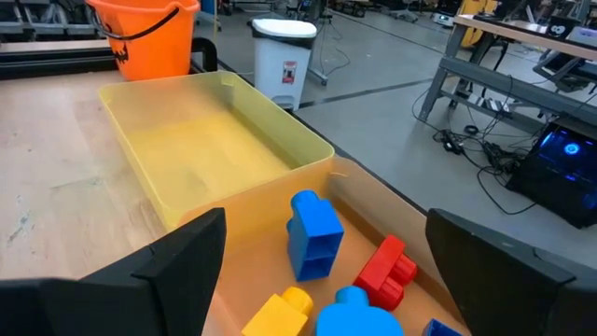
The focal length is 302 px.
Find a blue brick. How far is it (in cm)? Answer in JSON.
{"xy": [314, 234], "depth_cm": 23.9}
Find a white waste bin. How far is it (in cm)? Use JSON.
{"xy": [284, 60], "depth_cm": 207.3}
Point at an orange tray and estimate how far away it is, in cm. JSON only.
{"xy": [373, 210], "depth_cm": 31.1}
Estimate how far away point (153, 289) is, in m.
0.062
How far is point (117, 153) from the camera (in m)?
0.377
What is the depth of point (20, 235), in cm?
26.9
